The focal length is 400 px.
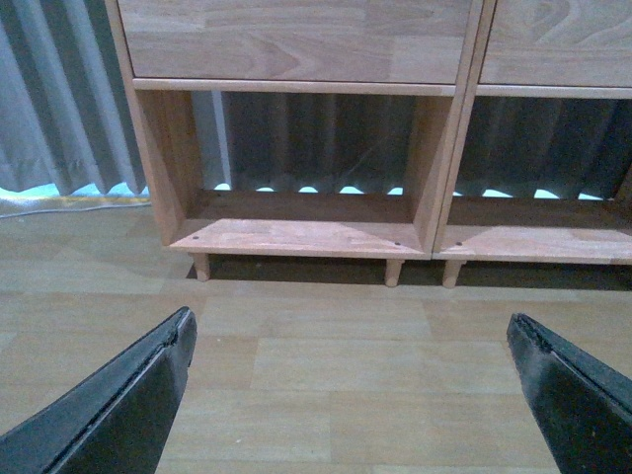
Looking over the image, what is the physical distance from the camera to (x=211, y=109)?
101.9 cm

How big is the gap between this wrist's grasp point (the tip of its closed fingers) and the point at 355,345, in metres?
0.709

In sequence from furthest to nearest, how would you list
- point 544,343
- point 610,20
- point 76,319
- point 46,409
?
point 76,319, point 610,20, point 544,343, point 46,409

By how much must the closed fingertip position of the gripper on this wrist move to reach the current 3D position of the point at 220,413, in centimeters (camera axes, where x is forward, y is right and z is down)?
(54.8, -16.5, 26.4)

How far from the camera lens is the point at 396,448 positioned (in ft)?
1.990

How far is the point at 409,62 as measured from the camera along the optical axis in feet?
2.127

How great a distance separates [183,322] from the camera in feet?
0.306

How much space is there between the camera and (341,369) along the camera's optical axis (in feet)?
2.398

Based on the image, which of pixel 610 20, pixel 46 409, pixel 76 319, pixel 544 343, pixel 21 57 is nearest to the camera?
pixel 46 409

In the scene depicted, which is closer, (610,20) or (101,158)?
(610,20)

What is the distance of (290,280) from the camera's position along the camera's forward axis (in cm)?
94.2

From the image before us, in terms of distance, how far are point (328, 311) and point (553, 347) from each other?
2.578ft

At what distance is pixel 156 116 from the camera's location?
0.773m

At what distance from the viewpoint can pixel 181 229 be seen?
0.927 metres

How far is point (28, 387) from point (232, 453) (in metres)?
0.404

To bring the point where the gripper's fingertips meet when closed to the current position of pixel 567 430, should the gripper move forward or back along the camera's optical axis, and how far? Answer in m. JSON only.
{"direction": "back", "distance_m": 0.021}

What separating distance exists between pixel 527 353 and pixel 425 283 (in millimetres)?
879

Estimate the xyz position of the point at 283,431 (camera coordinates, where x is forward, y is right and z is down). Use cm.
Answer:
(62.9, -4.9, 30.4)

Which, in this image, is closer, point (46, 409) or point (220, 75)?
point (46, 409)

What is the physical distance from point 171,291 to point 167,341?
2.847 ft

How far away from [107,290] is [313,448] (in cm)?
59.4

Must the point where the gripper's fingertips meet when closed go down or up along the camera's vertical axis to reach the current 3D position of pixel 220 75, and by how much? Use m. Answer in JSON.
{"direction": "up", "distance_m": 0.305}

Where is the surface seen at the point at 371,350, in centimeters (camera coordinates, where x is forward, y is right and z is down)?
(77.3, 11.2, 21.3)

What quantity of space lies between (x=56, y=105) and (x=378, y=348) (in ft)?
3.386

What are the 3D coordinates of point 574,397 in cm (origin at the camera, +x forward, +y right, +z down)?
(7.9, 5.3, 3.2)

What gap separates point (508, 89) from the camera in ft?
2.180

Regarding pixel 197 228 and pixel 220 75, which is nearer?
pixel 220 75
